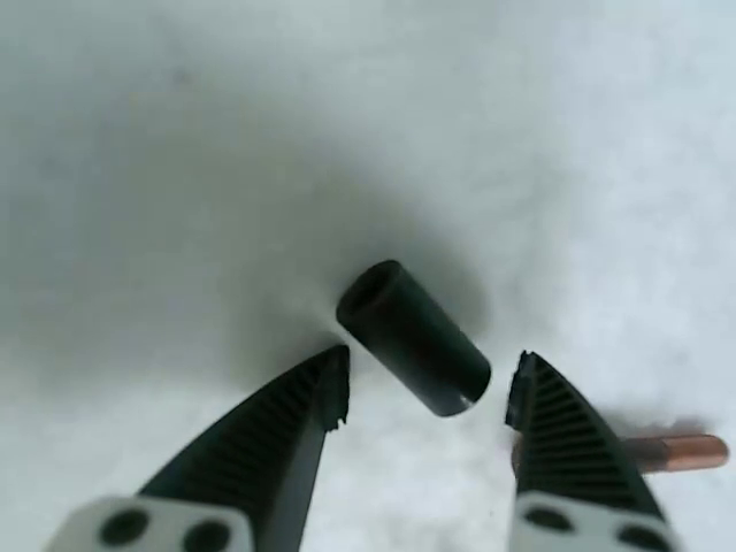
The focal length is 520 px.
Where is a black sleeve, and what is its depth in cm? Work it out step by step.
Position in the image: (413, 336)
Opposite edges: (355, 280), (477, 401)
Size in the image = sqrt((477 - 355)^2 + (401 - 280)^2) = 172 px
Physical size ≈ 4.3 cm
Distance = focal length * physical size / size in the image = 520 * 4.3 / 172 = 13.0 cm
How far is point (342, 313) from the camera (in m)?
0.126
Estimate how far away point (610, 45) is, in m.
0.134
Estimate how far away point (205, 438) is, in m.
0.096
